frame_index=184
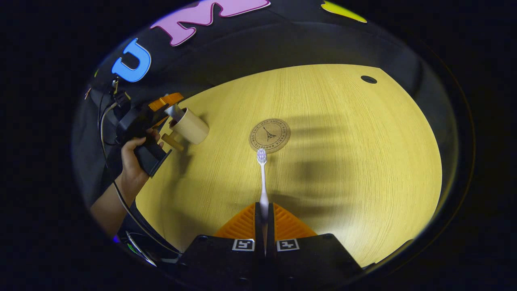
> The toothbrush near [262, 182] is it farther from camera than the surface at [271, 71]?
no
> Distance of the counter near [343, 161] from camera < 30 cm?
yes
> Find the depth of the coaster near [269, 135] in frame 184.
27.3 cm
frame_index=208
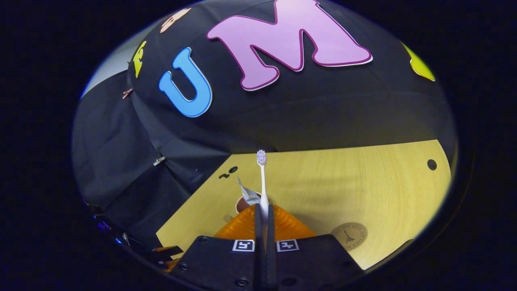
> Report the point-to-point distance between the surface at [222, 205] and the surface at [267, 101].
41.6 cm
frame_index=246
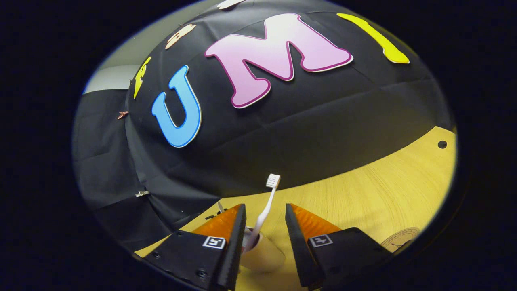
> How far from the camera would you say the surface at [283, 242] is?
18.5 cm
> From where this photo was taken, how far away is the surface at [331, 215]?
20.5 cm
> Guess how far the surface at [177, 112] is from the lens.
40.8 cm
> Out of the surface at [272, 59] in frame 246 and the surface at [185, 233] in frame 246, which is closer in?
the surface at [185, 233] in frame 246
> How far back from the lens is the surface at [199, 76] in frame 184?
44.5 cm
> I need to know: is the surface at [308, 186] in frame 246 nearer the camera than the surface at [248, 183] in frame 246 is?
yes
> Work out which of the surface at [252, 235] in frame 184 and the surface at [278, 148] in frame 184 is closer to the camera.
the surface at [252, 235] in frame 184
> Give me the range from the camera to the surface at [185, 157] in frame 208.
81.1 cm
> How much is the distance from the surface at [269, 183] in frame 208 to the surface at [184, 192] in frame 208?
100.0 cm
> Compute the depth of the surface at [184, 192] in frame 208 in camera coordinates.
101.7 cm
